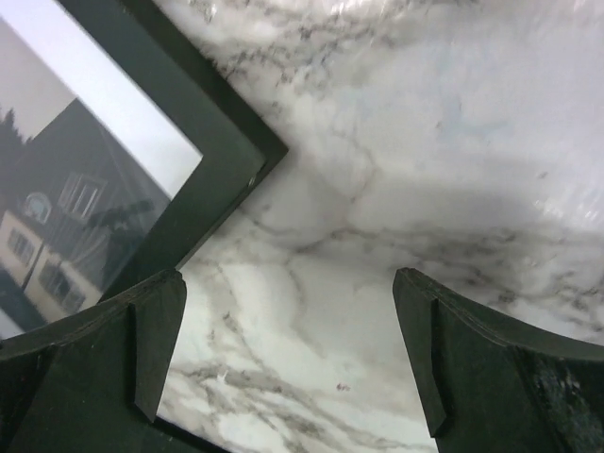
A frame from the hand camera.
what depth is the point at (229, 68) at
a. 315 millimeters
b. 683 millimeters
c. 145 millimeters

c

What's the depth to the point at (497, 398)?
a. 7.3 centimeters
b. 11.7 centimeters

a

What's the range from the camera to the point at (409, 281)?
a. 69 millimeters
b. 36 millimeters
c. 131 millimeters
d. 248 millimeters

c

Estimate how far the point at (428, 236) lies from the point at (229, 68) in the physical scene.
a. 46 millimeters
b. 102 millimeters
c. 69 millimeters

b

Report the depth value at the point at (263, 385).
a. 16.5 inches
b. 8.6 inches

b

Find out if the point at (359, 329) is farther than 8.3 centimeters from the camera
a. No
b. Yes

b

